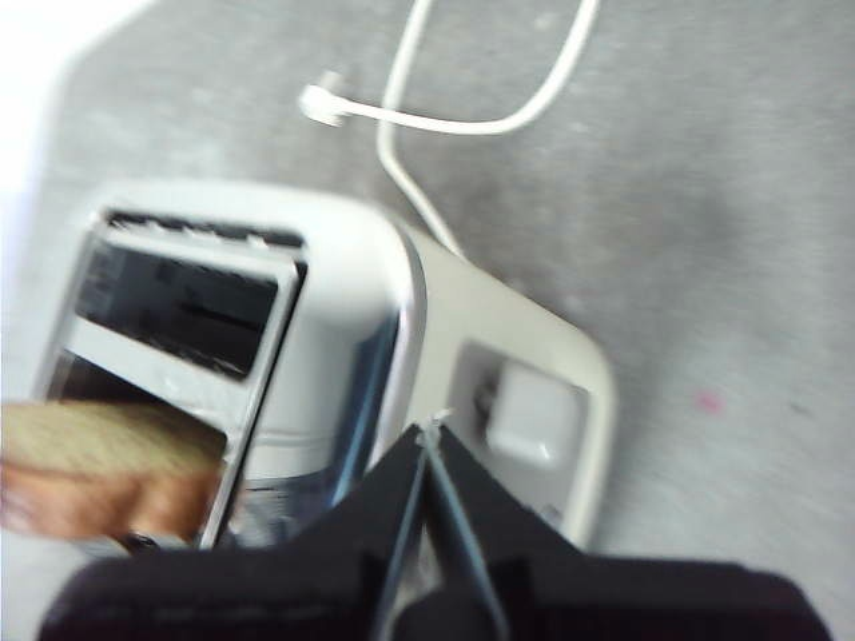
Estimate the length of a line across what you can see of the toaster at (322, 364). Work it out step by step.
Real size ≈ 26.2 cm
Edges: (43, 364), (605, 364)
Size in the image = 605 − 43 = 562 px
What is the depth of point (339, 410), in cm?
17.0
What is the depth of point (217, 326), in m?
0.26
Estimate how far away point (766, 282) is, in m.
0.28
